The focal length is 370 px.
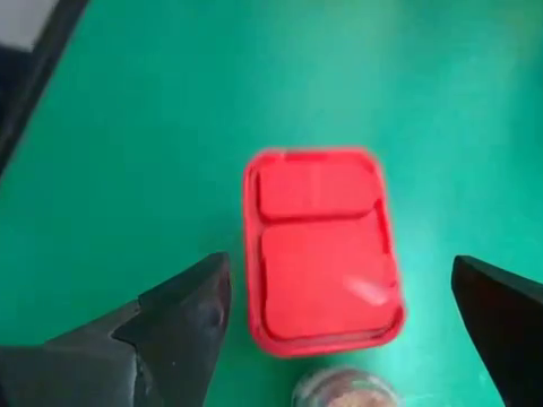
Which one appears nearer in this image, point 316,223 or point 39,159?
point 316,223

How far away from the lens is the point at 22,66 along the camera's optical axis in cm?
23.5

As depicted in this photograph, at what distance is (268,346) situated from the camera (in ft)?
0.328

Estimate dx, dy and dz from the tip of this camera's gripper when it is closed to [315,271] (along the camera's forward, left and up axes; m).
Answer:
(-0.002, 0.010, -0.001)

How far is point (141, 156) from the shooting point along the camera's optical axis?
0.695 feet

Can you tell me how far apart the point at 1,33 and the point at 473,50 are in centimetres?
31.0

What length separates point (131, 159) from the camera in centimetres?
21.1

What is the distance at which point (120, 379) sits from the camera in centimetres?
5.6

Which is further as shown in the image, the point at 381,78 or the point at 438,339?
the point at 381,78

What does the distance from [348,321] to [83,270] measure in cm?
14.5

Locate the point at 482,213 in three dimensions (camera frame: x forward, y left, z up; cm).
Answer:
(20.0, -12.4, -0.6)

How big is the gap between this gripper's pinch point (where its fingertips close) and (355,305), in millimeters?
11

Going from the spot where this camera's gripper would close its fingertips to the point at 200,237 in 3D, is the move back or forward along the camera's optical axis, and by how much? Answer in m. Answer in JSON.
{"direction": "forward", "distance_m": 0.088}

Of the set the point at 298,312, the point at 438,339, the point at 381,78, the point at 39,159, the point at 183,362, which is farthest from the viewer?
the point at 381,78

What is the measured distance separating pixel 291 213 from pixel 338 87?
0.147 metres

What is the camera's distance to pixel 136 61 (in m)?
0.235

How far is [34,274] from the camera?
189 millimetres

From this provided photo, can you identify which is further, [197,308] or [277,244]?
[277,244]

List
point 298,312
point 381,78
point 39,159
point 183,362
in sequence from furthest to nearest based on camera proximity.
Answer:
point 381,78
point 39,159
point 298,312
point 183,362

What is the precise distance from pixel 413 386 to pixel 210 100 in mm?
192

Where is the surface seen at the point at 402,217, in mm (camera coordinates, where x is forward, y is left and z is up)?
(199, -74, -8)

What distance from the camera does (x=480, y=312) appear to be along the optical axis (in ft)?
0.277

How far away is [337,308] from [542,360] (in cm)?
5.0

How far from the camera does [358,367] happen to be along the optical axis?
0.172 m

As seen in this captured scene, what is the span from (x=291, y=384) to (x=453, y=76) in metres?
0.216

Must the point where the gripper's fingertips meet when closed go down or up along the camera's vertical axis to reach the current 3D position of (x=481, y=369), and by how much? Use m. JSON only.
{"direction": "down", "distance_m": 0.065}

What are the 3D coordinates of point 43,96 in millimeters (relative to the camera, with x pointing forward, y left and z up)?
(225, 131, 62)
